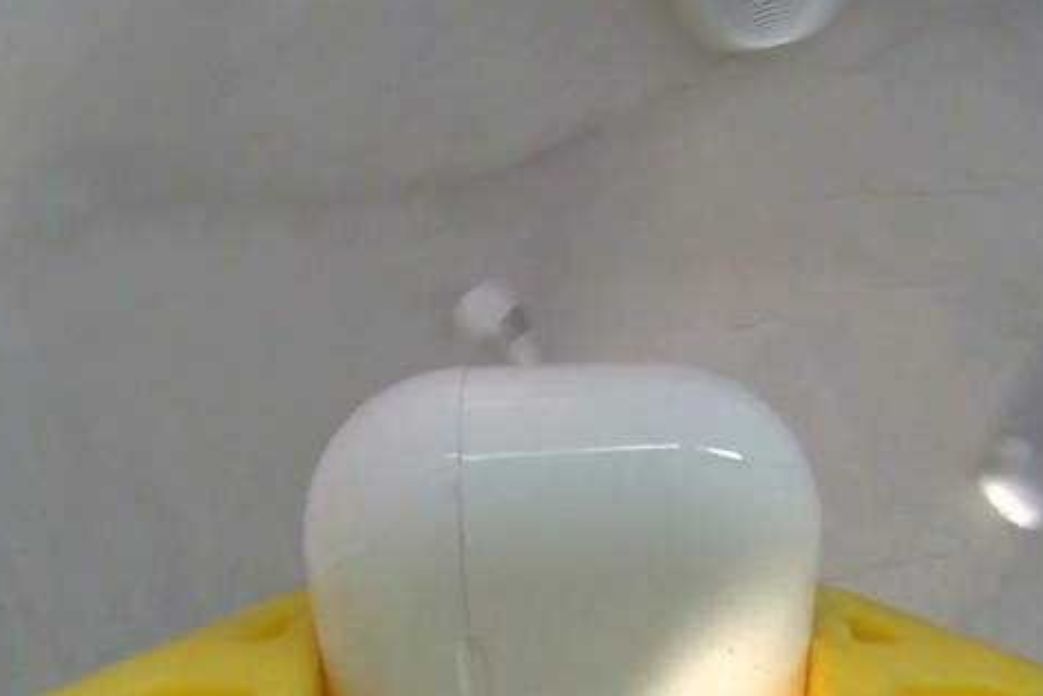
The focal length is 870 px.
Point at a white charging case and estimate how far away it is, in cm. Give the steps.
Location: (564, 557)
Opposite edges: (314, 602), (812, 602)
Apparent span = 812 - 314 = 498 px
Actual span ~ 4.0 cm
Depth = focal length * actual span / apparent span = 870 * 4.0 / 498 = 7.0 cm
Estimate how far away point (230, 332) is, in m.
0.238
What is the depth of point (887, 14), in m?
0.308
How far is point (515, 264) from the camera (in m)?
0.260
